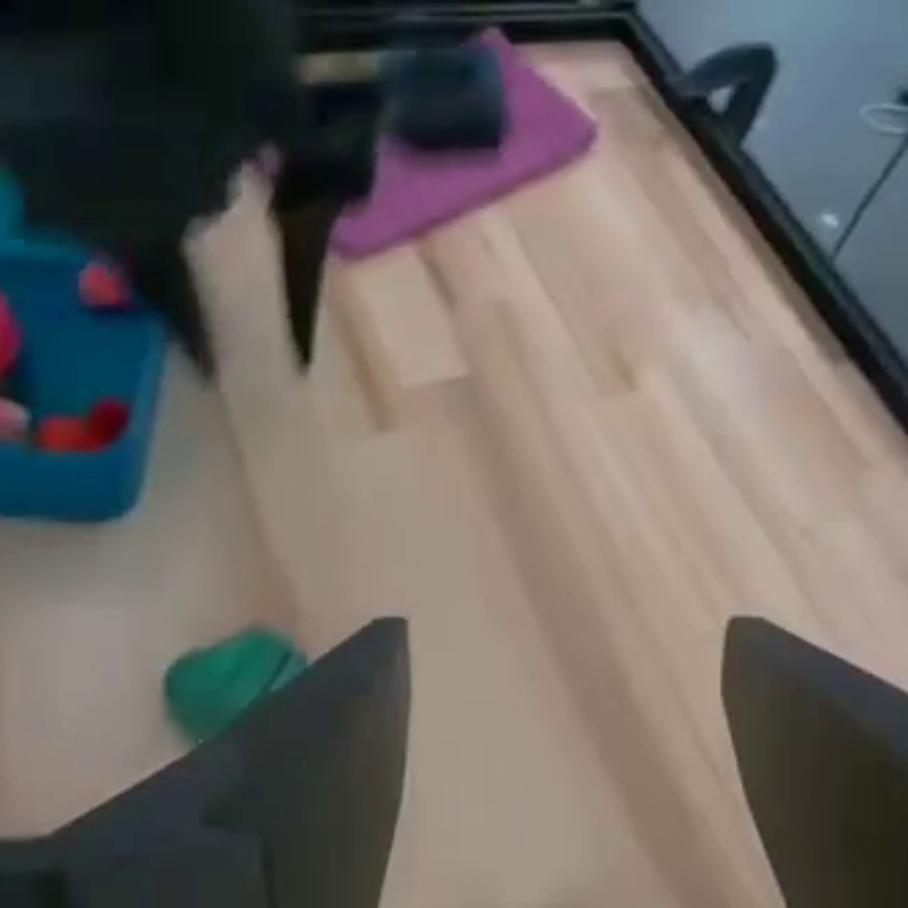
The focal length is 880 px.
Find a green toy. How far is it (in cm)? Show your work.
Pixel: (237, 683)
Edges: (169, 719), (281, 633)
Apparent span = sqrt((281 - 169)^2 + (719 - 633)^2) = 141 px
Physical span: about 5.5 cm
Distance from the camera = focal length * physical span / apparent span = 880 * 5.5 / 141 = 34.3 cm
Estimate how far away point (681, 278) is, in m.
0.579
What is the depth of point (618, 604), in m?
0.442
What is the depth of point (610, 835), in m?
0.383
